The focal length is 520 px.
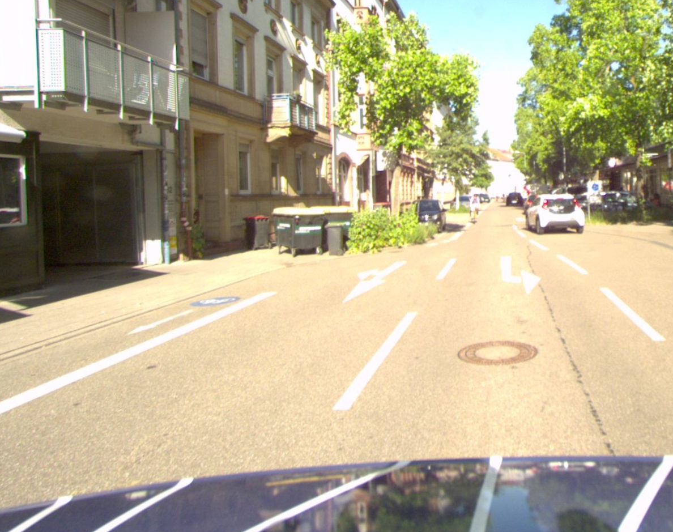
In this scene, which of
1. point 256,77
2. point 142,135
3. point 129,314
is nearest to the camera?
point 129,314

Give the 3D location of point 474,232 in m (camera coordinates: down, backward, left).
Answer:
(-1.41, -22.34, -6.16)

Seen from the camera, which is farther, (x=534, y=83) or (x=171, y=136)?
(x=534, y=83)

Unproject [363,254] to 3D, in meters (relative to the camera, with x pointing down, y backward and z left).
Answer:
(-0.35, -15.69, -0.95)

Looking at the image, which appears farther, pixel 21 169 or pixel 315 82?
pixel 315 82

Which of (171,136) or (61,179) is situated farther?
(61,179)

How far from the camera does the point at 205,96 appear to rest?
51.6 feet

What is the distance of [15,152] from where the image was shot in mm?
8697

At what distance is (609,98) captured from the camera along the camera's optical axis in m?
19.3

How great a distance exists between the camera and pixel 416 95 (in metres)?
16.1

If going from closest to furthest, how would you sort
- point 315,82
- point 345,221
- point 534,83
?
point 345,221
point 315,82
point 534,83

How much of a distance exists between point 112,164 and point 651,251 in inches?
544

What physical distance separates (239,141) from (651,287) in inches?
541

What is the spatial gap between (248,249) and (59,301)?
6.92 m

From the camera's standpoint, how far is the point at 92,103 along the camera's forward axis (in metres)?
10.1

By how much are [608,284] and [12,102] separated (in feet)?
33.5

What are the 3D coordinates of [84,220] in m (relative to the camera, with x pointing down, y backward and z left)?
(-1.21, -14.71, 5.60)

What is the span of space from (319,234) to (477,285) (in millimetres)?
7055

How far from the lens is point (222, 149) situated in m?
16.6

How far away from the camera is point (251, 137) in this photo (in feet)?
59.7

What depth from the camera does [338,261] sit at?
15.1m

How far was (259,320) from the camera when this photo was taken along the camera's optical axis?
331 inches

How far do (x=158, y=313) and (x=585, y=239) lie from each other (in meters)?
13.0
